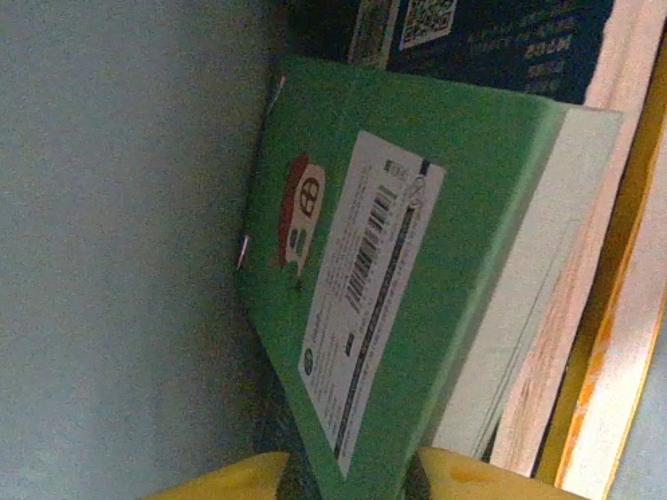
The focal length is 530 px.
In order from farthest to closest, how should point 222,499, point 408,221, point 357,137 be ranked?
point 357,137 → point 408,221 → point 222,499

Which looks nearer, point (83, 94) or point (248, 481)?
point (248, 481)

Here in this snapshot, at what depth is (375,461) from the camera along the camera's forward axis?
0.10 m

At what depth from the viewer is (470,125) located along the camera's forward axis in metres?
0.09

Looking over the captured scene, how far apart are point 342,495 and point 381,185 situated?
0.212 ft

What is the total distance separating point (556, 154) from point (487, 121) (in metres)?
0.01

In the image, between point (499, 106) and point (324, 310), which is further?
point (324, 310)

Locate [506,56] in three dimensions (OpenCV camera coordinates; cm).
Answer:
(3.5, -3.8, 10.7)

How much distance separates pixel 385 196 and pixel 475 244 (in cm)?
3.2

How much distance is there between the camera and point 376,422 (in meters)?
0.10

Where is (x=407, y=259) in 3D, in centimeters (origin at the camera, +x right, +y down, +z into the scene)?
(1.3, 0.2, 9.6)

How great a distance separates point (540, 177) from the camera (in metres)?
0.07

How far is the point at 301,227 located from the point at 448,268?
2.92 inches

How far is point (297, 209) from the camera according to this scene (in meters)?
0.16

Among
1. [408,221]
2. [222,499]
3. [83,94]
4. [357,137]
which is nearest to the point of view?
[222,499]

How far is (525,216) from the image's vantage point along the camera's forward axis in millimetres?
76

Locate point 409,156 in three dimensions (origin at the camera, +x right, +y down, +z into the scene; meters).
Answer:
(0.015, -0.018, 0.102)

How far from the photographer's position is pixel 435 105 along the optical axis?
0.317ft

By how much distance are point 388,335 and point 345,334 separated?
1.8cm

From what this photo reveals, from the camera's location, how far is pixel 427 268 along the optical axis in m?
0.09

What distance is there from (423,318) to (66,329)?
0.15 m

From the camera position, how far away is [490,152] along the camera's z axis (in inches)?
3.18

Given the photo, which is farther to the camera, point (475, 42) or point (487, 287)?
point (475, 42)
